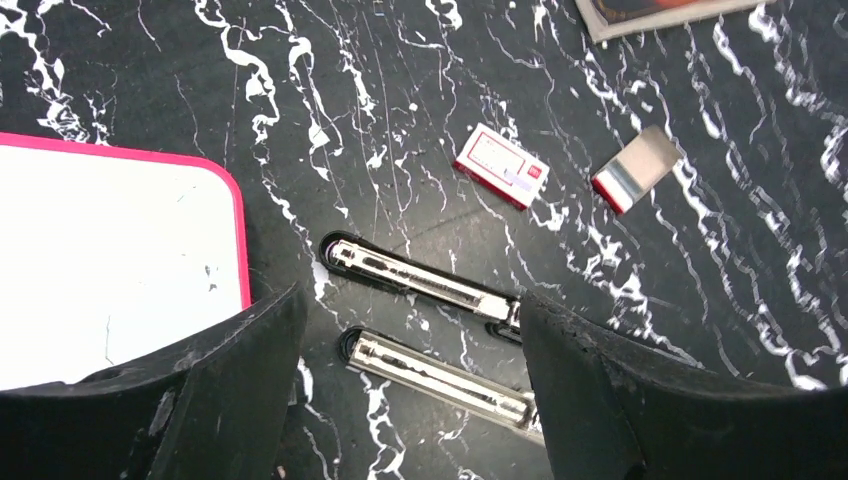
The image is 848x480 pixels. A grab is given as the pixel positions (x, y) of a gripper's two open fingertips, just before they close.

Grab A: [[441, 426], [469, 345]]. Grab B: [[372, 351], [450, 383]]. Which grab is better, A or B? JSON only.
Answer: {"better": "A", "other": "too_narrow"}

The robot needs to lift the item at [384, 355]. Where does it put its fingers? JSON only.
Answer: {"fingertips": [[424, 407], [446, 347]]}

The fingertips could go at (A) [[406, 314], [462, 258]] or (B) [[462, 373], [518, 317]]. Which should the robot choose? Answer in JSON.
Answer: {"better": "A", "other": "off_balance"}

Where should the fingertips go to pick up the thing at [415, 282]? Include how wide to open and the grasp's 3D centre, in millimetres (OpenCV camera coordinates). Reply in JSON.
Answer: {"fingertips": [[413, 310], [434, 255]], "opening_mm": 44, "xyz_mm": [6, 29, 320]}

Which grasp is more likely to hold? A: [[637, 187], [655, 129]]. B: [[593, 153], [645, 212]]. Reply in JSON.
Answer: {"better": "B", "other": "finger_hits_object"}

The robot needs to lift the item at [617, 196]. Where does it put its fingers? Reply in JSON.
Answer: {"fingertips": [[609, 144], [655, 199]]}

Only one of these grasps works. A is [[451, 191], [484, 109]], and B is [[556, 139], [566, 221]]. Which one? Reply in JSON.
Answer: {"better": "A", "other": "misses"}

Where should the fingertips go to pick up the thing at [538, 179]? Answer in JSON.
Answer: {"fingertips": [[481, 198], [517, 139]]}

